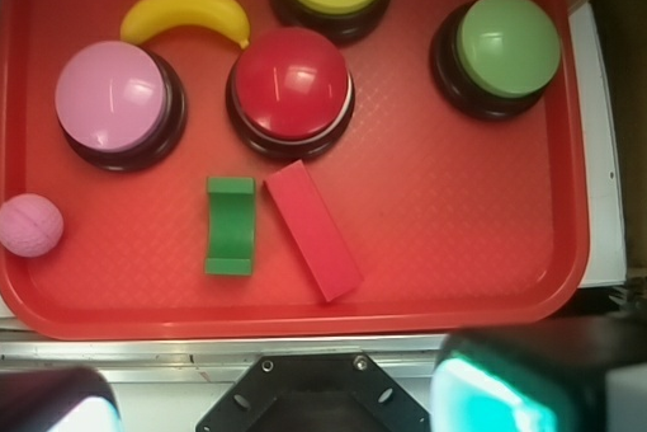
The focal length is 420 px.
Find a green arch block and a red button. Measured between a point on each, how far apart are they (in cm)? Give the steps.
Green arch block: pixel (231, 224), depth ≈ 27.1 cm
Red button: pixel (291, 81), depth ≈ 25.4 cm
Gap in the image plane ≈ 9.4 cm
Depth gap = 27.1 − 25.4 = 1.7 cm
Straight-line distance = √(gap in the image plane² + depth gap²) = √(9.4² + 1.7²) = 9.6 cm
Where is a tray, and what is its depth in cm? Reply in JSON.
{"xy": [467, 263], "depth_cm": 29.0}
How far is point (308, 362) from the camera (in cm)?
27.0
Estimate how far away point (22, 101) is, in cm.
28.2
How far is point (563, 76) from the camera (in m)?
0.287
